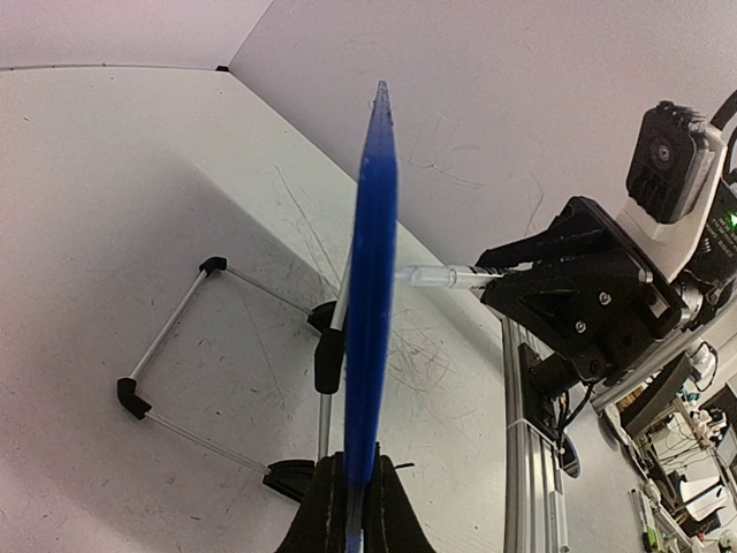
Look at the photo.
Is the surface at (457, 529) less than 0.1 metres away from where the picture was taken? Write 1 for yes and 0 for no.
0
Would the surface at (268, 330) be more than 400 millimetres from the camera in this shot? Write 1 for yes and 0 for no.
0
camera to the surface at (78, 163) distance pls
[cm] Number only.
28
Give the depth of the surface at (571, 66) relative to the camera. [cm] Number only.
53
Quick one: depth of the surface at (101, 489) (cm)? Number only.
15
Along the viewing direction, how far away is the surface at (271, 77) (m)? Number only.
0.69
